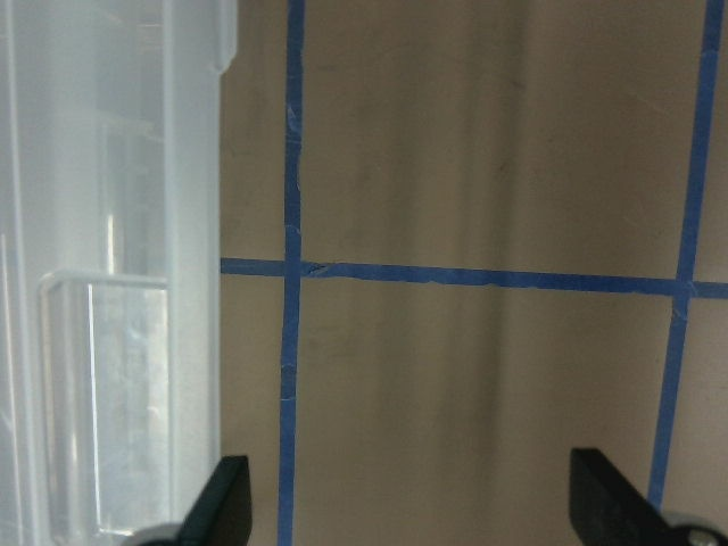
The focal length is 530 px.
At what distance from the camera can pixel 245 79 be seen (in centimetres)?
30.4

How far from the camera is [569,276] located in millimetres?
316

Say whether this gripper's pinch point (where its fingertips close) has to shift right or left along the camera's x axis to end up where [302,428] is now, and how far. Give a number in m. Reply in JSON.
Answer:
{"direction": "left", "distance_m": 0.053}

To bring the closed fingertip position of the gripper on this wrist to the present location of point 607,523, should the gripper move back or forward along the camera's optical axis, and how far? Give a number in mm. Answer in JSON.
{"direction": "back", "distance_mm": 39}

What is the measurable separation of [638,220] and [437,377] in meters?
0.151

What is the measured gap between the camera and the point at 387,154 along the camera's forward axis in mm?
309

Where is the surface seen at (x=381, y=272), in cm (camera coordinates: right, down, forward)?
(1.0, -0.2, 32.0)

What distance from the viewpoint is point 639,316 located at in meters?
0.318

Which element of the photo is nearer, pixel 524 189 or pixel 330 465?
pixel 524 189

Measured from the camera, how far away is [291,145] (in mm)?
309

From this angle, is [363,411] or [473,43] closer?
[473,43]

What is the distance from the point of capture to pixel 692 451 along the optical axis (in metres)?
0.329

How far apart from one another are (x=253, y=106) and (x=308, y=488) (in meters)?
0.240

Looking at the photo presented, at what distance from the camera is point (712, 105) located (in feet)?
0.979

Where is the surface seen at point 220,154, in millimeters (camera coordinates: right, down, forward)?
(-85, -71, 311)

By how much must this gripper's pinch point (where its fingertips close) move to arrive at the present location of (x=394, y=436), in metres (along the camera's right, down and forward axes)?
(0.006, 0.045, 0.174)

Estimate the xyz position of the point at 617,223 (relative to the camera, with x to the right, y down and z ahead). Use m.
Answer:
(0.148, -0.030, 0.310)

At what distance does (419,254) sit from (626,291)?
0.413ft

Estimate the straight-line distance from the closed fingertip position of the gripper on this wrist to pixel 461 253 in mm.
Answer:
177

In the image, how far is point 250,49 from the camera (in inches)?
11.87

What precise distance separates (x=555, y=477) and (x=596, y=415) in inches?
1.87

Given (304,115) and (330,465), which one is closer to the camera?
(304,115)

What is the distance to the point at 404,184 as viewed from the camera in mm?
311

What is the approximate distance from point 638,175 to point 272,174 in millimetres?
214

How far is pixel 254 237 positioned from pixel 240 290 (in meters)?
0.034
